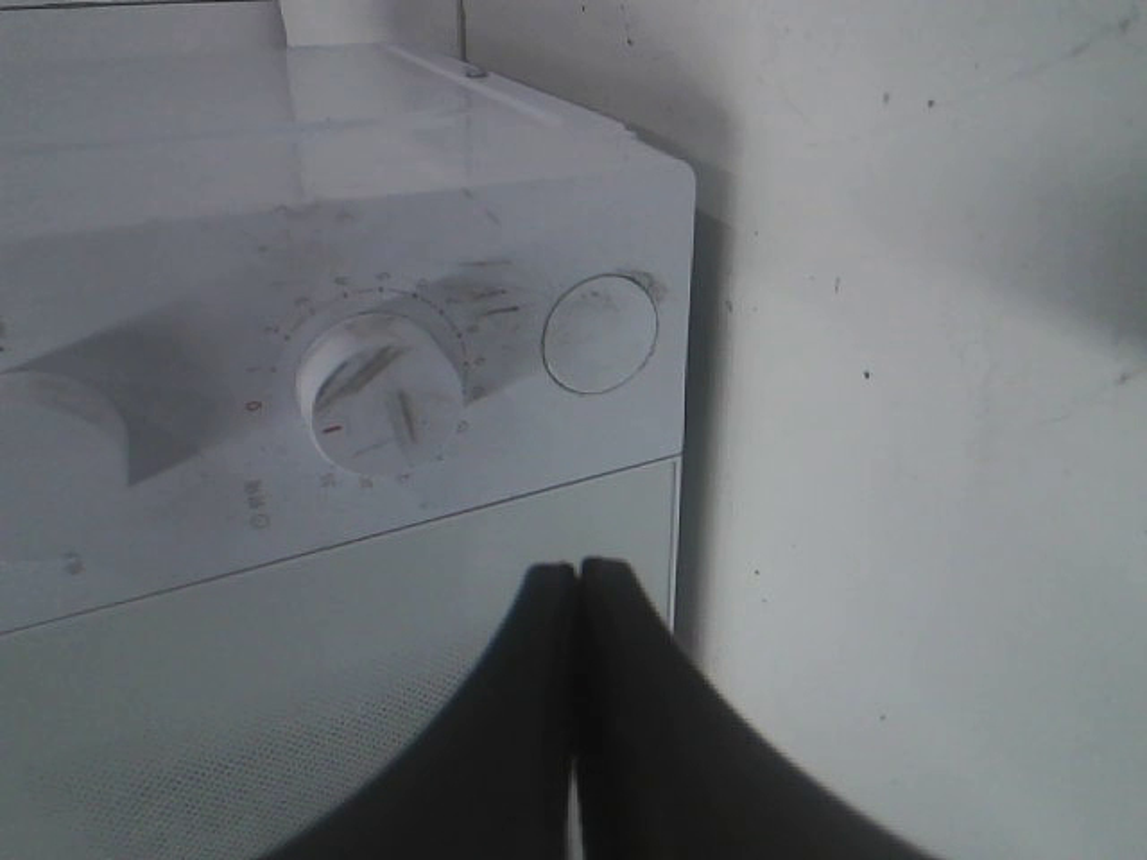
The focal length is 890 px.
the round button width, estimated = 34 millimetres
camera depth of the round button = 244 millimetres
